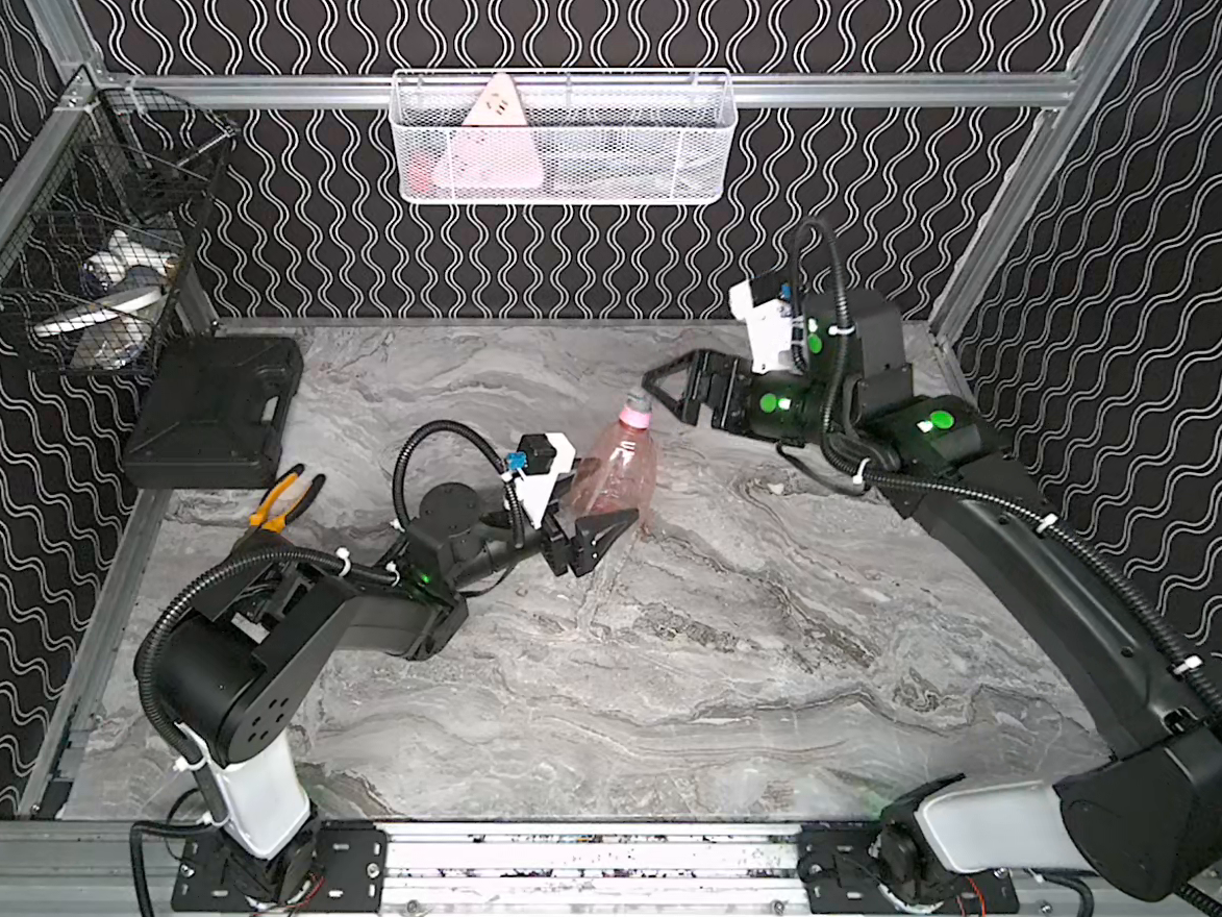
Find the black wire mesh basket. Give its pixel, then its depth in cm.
(85, 276), 86.0 cm
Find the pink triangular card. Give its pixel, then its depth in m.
(495, 148), 0.899 m
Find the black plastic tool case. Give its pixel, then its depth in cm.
(209, 410), 105.8 cm
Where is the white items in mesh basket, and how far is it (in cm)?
(111, 324), 75.2 cm
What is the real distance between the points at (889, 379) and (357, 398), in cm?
77.1
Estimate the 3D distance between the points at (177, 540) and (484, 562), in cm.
47.3
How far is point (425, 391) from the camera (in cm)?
115.0
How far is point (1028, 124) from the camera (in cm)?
100.3
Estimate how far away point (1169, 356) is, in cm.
80.7
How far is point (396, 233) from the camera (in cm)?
115.2
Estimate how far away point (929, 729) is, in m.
0.847
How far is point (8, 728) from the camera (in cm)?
82.3
